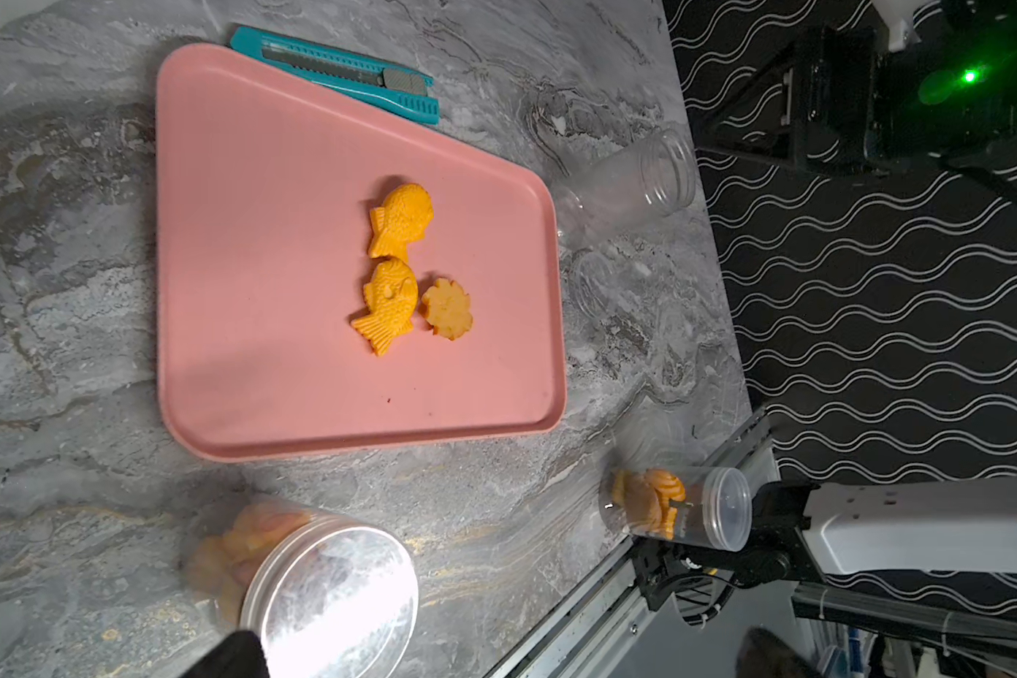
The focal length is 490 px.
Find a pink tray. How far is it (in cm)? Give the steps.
Position in the image: (279, 157)
Endpoints: (361, 103), (362, 447)
Apparent span = √((362 − 361)² + (447 − 103)²) = 344 px
Real span ≈ 21.8 cm
Depth = focal length × real span ÷ apparent span = 490 × 21.8 ÷ 344 = 31.1 cm
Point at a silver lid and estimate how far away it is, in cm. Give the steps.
Position in the image: (333, 592)
Endpoints: (257, 573), (401, 656)
Apparent span = √((401 − 257)² + (656 − 573)²) = 166 px
Real span ≈ 6.3 cm
Depth = focal length × real span ÷ apparent span = 490 × 6.3 ÷ 166 = 18.6 cm
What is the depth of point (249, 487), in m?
0.28
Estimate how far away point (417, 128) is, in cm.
35.9
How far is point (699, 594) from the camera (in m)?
0.55
